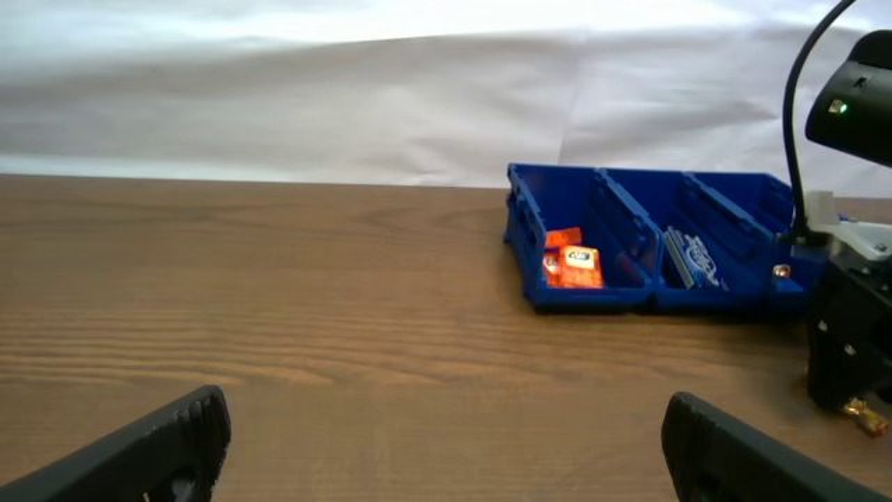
What's the distance between the gripper's fingertips and the orange box located at (580, 258) (mm)? Digits only.

345

